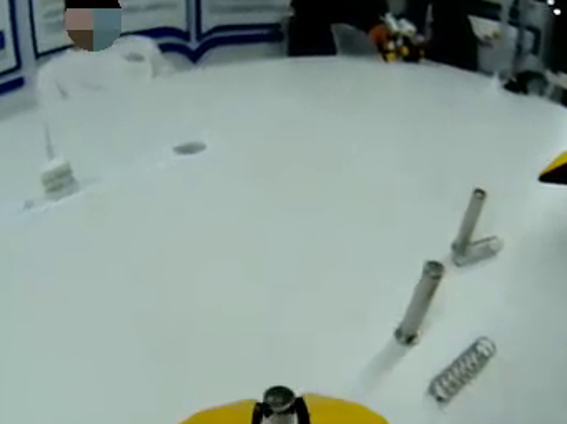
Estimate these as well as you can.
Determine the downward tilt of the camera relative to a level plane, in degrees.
33

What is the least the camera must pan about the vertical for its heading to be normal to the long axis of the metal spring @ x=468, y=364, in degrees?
32

